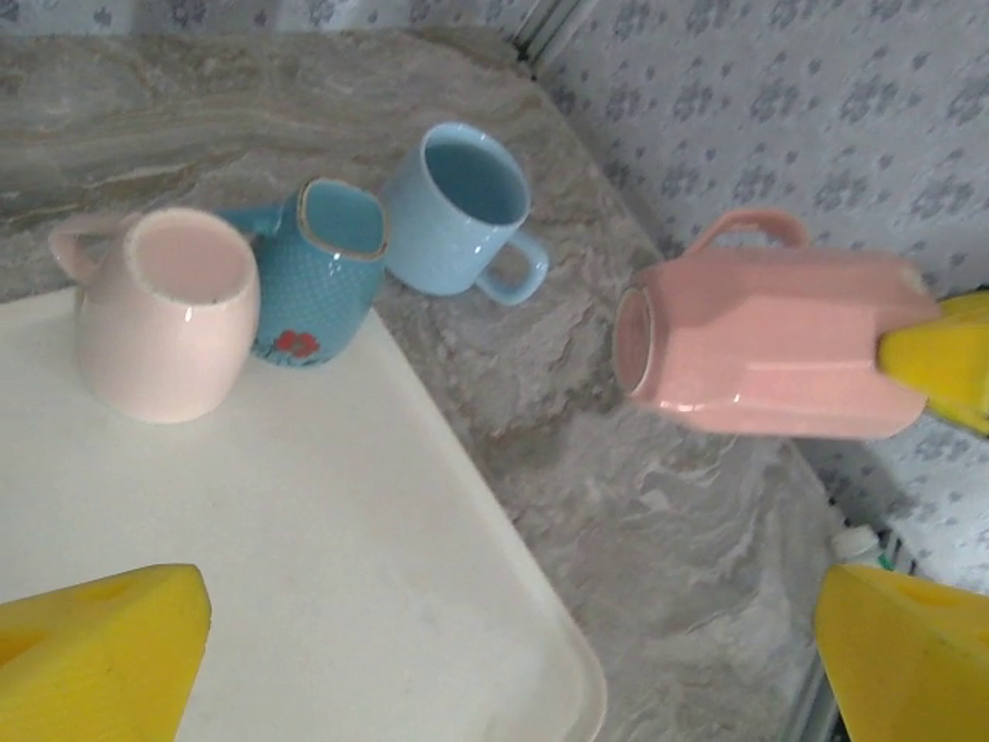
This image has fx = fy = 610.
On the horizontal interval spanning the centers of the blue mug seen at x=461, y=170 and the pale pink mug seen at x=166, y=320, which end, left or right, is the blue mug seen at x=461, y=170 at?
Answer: right
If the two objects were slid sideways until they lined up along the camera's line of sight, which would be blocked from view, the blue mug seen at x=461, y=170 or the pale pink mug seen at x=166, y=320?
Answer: the blue mug
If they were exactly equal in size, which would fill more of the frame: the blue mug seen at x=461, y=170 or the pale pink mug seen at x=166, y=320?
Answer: the pale pink mug
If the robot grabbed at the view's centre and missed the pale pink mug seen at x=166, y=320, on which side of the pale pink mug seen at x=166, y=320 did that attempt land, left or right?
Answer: right
